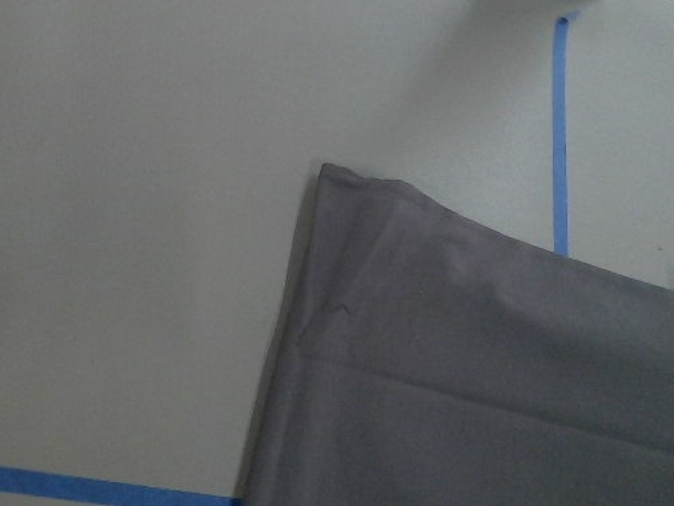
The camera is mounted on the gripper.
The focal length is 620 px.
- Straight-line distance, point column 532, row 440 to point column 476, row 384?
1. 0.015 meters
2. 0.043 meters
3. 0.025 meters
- 2. 0.043 meters
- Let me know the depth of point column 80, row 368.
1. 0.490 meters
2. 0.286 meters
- 2. 0.286 meters
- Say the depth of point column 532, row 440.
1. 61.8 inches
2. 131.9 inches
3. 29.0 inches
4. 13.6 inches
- 4. 13.6 inches
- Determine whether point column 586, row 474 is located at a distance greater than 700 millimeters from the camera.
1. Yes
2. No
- 2. No
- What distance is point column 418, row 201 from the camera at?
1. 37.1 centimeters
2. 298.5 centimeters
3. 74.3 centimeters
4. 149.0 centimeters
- 1. 37.1 centimeters
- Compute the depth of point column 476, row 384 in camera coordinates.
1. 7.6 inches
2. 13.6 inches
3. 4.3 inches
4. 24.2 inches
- 2. 13.6 inches
